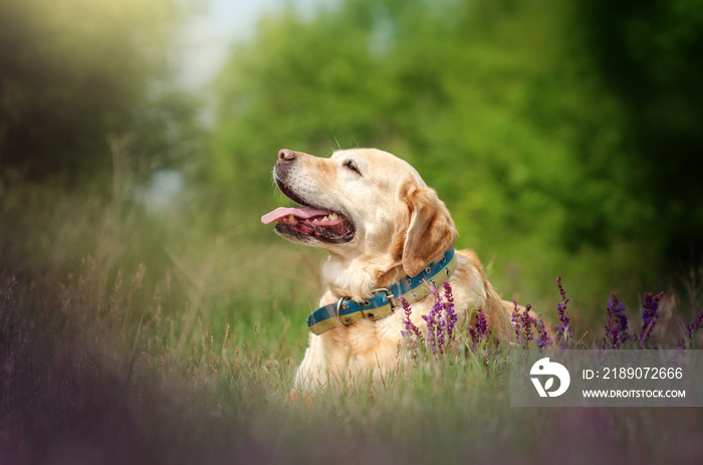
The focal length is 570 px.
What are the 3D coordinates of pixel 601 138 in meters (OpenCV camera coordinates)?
(4.92, -1.86, 11.23)

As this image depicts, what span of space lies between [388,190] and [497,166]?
9776 millimetres

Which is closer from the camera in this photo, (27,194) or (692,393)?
(692,393)

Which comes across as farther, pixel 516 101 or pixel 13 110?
pixel 516 101

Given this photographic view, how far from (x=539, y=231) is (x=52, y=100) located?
9.38 meters

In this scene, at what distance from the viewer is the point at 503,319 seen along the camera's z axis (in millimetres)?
3361

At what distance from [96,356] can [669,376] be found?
109 inches

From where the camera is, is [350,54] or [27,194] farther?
[350,54]

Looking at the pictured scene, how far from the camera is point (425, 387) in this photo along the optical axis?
250 centimetres

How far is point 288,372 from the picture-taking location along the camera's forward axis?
313 centimetres

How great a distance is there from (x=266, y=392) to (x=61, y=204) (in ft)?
16.1

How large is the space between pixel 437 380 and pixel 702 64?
10712 millimetres

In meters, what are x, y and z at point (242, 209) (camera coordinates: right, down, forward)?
(-2.66, -0.56, 13.90)

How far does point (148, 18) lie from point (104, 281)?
554cm

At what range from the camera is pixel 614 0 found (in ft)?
39.3

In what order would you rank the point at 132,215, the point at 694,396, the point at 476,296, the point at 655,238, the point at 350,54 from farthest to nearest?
the point at 350,54 → the point at 655,238 → the point at 132,215 → the point at 476,296 → the point at 694,396

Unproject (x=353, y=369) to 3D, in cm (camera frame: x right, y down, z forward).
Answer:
(1, 74, 307)

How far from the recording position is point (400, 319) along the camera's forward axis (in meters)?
3.10

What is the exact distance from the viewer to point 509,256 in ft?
36.0

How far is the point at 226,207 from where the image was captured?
14109 mm

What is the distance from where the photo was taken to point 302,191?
11.4 feet

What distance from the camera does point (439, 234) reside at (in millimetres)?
3168

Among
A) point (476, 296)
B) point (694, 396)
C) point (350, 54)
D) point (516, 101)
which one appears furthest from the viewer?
point (350, 54)
